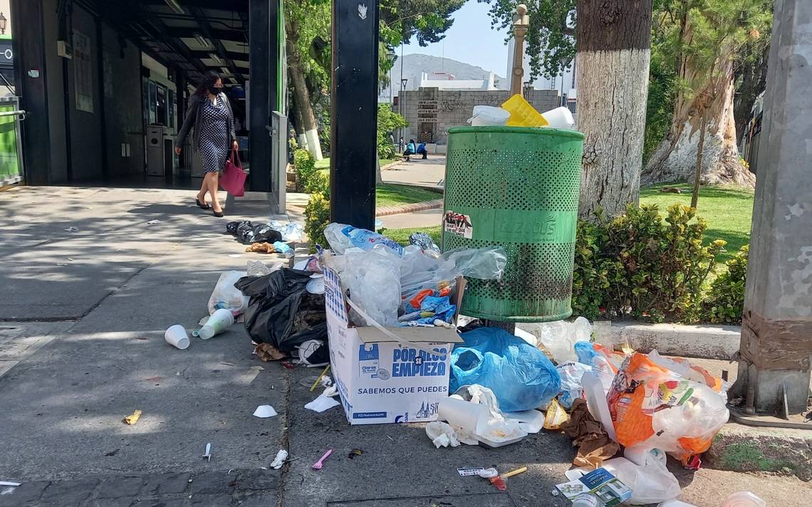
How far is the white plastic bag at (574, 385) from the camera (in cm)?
358.4
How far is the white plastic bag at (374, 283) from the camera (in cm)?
311.3
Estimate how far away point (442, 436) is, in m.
3.04
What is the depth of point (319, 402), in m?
3.31
